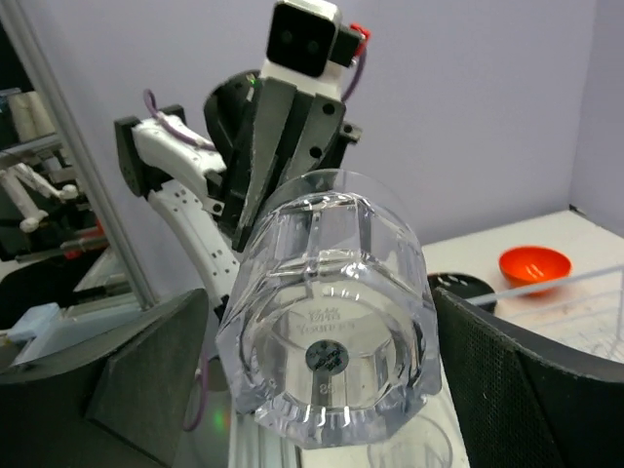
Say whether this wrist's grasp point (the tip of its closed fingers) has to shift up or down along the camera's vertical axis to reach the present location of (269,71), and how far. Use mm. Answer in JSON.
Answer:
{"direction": "up", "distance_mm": 129}

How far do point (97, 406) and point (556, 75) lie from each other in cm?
98.5

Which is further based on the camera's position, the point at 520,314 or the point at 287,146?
the point at 520,314

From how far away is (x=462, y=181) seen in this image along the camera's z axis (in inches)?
34.69

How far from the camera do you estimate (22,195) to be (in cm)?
134.9

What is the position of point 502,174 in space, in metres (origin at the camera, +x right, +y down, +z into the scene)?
(0.426, -0.154, 0.888)

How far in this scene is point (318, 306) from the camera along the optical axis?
11.1 centimetres

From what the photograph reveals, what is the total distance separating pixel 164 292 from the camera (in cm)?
87.2

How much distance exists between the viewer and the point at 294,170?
0.216 m

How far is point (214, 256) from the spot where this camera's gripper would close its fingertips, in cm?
42.5

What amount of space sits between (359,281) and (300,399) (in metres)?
0.044

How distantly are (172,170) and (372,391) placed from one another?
430 mm

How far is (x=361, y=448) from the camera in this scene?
19.05 inches

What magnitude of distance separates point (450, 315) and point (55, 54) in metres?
0.777

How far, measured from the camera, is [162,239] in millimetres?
833

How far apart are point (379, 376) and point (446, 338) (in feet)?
0.103

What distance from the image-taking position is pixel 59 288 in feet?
3.886

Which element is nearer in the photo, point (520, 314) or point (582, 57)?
point (520, 314)

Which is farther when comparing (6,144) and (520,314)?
(6,144)

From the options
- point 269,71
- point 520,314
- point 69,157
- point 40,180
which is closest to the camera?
point 269,71

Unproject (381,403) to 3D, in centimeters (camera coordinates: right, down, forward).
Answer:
(1.9, 5.0, 11.8)

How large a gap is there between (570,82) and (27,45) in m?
1.025

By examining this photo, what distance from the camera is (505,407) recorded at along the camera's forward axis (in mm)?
91

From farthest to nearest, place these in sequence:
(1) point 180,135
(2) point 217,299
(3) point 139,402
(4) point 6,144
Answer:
(4) point 6,144 > (2) point 217,299 > (1) point 180,135 > (3) point 139,402

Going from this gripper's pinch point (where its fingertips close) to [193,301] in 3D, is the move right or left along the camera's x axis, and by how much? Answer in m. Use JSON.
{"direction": "left", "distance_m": 0.042}

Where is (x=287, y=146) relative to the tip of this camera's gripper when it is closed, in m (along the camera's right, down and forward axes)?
(-0.018, -0.074, 0.079)

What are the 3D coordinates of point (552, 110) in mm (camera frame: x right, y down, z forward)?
(513, -285, 836)
